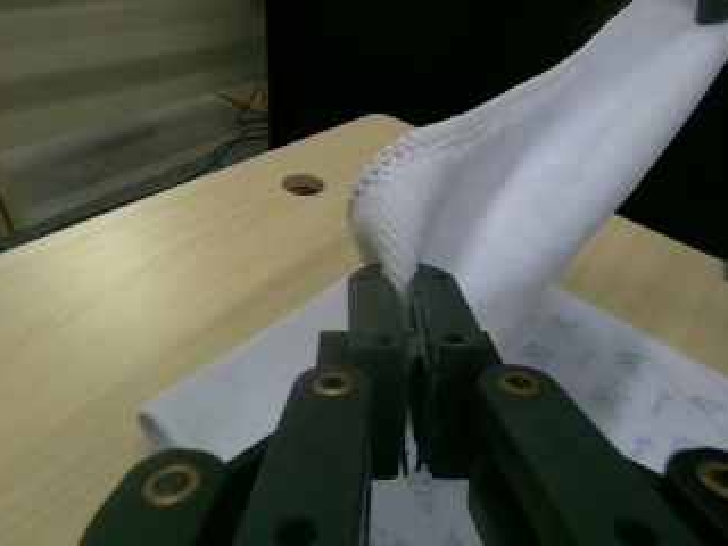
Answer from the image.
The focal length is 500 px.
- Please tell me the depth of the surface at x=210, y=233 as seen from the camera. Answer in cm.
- That's 48 cm.
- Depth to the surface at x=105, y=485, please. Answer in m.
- The camera is 0.29 m from the surface at x=105, y=485.
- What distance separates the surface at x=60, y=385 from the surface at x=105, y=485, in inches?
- Roughly 3 in.
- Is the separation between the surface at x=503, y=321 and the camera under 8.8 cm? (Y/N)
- N
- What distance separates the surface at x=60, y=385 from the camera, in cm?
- About 33 cm.
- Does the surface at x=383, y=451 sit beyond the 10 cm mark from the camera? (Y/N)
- N
